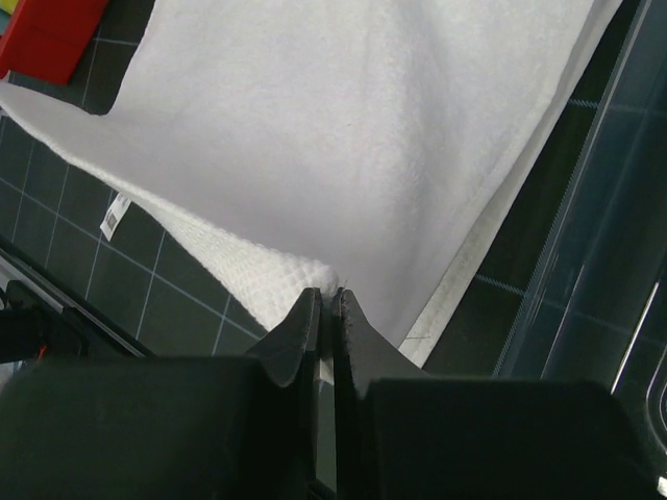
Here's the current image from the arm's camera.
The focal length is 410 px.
- Not the pixel distance, the real one: how far is point column 640, row 108 from point column 63, row 318? I need it in cm. Tell me briefly.
- Best guess: 56.3 cm.
- So is point column 379, row 318 further from the camera than 40 cm, would you say?
- No
- Give me the range from the camera to point column 221, row 142. I need it in cm. Tell me briefly.
- Its depth is about 33.4 cm.
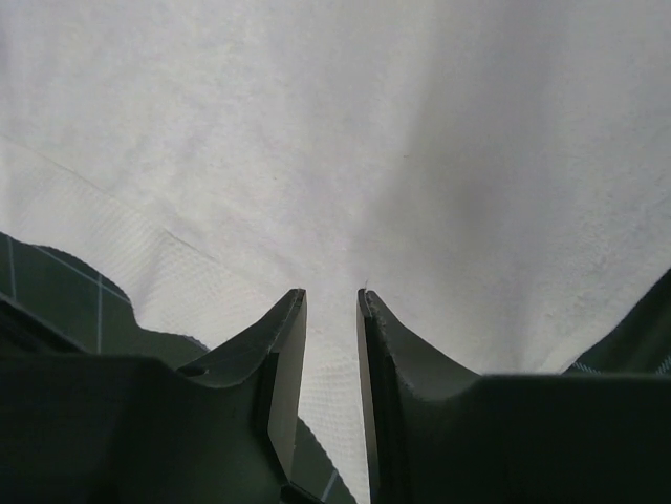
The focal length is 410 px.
- Not the pixel distance, the real one: how far is point column 297, row 65 from point column 116, row 175? I need it in cm. Tell me briefly.
- Best guess: 14.4 cm.
- So is point column 297, row 65 further from the camera than 10 cm, would you say?
- Yes
- Give me the range from the camera to point column 498, row 95. I need it in cm. Tell me briefly.
- Its depth is about 15.8 cm.
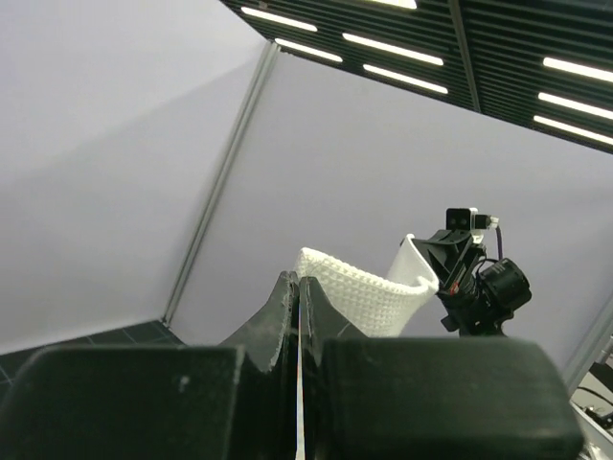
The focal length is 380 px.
- Not the pixel distance, the real one: how far is point column 576, row 180 from point column 295, row 280? I need it in cm. Tell me briefly.
- Best guess: 87.5 cm.
- So is point column 559, row 363 further from the camera than 100 cm, would you say?
- No
- Give me the range from the camera to point column 295, row 280. I need it in cm. Tell me briefly.
- Its depth is about 13.0 cm.
